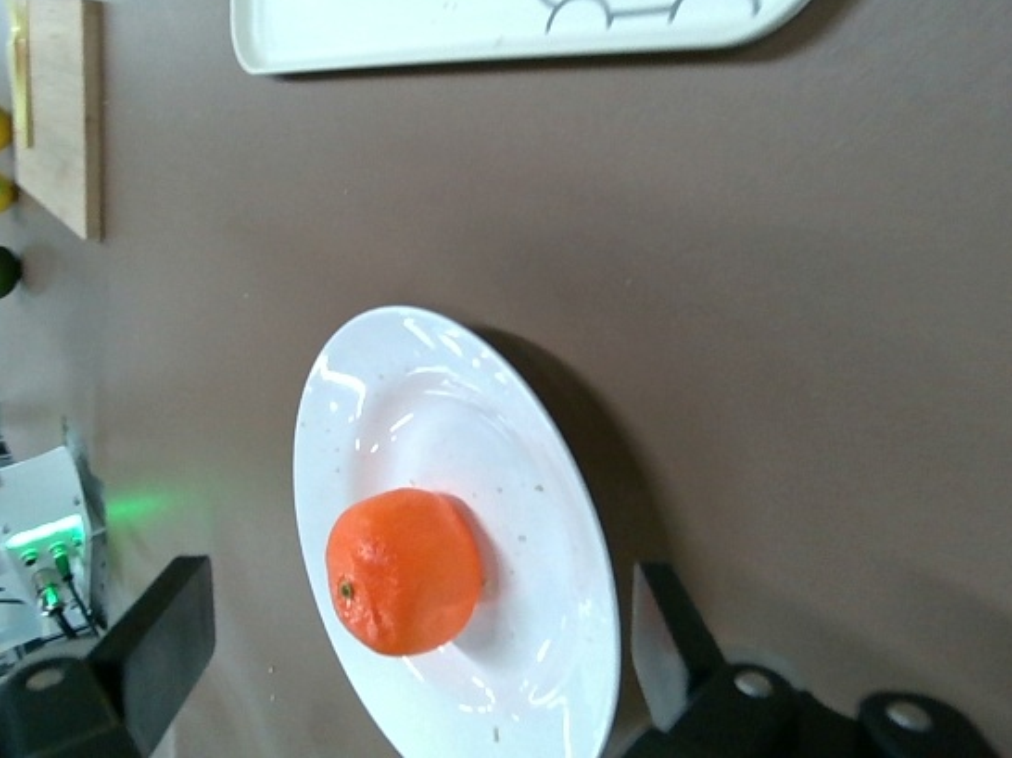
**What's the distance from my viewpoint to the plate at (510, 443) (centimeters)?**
The depth is 31.0 centimeters.

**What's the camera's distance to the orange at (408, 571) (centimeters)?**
About 30.6 centimeters.

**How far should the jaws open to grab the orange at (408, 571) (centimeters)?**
I'd estimate 7.2 centimeters.

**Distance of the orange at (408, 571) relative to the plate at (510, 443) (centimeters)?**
Approximately 7.0 centimeters.

